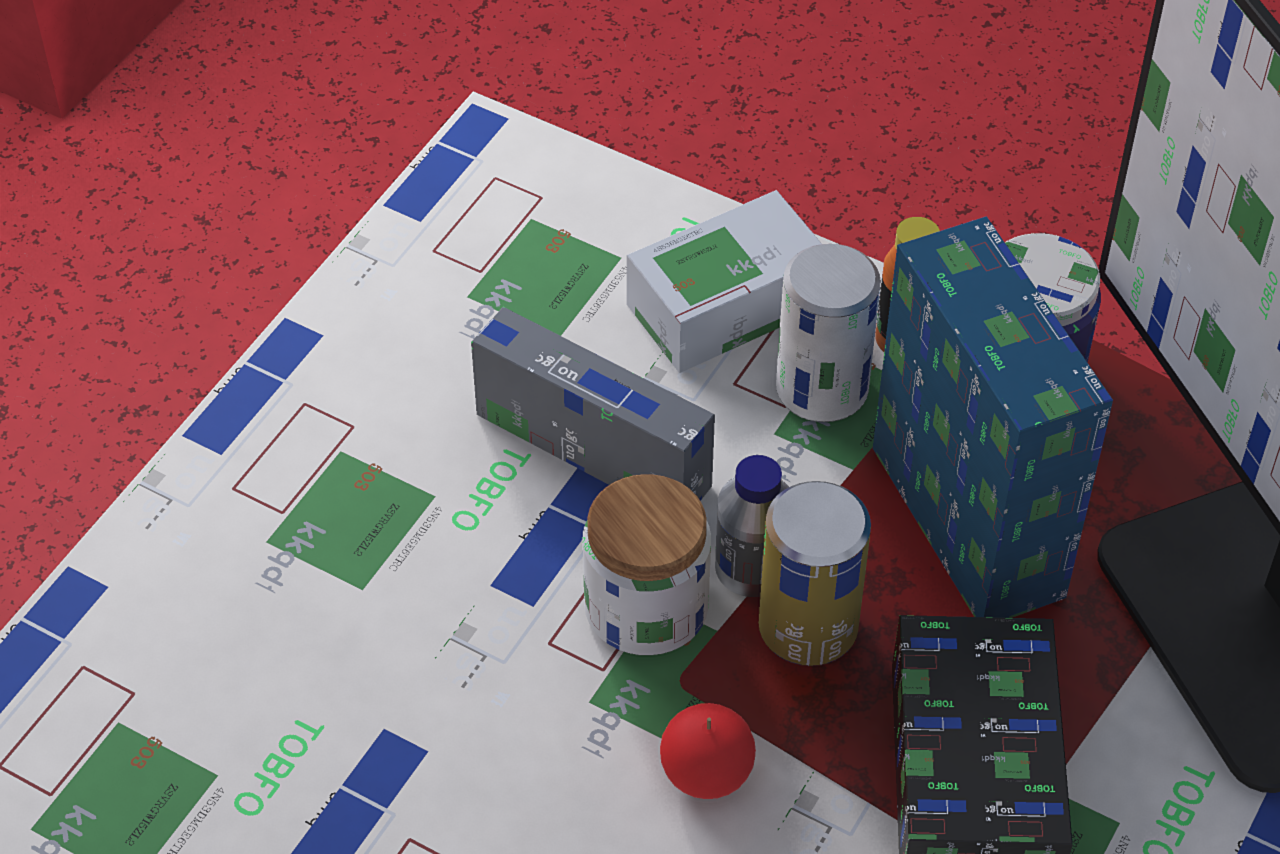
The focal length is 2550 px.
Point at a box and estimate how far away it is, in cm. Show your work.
Position in the image: (979, 737)
Edges: (895, 737), (1062, 731)
Size in the image = sqrt((1062 - 895)^2 + (737 - 731)^2) = 167 px
Actual size ≈ 10.3 cm
Distance = focal length * actual size / size in the image = 2550 * 10.3 / 167 = 157.3 cm
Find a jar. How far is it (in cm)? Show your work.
Position in the image: (646, 564)
Edges: (647, 474), (647, 654)
Size in the image = 654 - 474 = 180 px
Actual size ≈ 12.0 cm
Distance = focal length * actual size / size in the image = 2550 * 12.0 / 180 = 170.0 cm
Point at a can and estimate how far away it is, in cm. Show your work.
Position in the image: (827, 332)
Edges: (780, 329), (874, 336)
Size in the image = sqrt((874 - 780)^2 + (336 - 329)^2) = 94 px
Actual size ≈ 6.4 cm
Distance = focal length * actual size / size in the image = 2550 * 6.4 / 94 = 173.6 cm
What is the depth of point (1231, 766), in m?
1.62
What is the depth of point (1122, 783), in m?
1.62
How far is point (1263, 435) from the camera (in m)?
1.61
